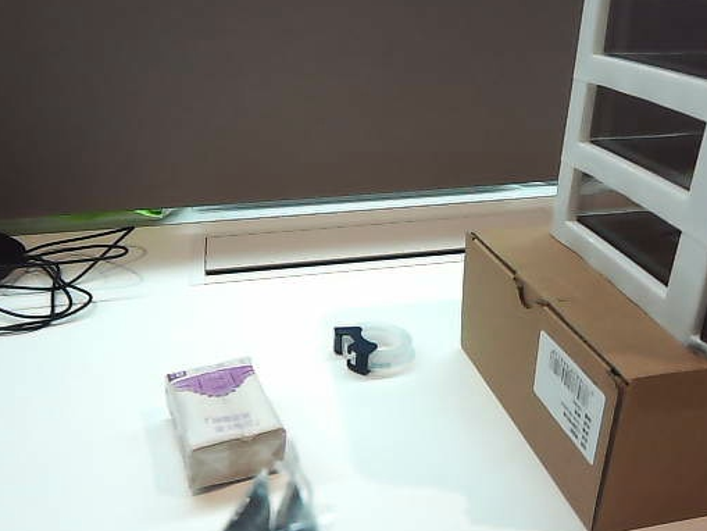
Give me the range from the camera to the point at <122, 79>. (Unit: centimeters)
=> Approximately 61.5 cm
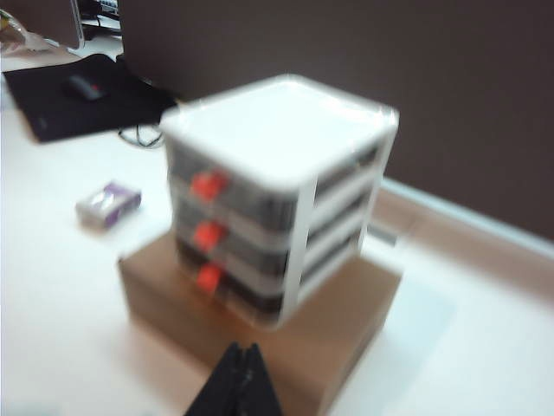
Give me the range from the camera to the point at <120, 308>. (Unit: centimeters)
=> Approximately 44.3 cm
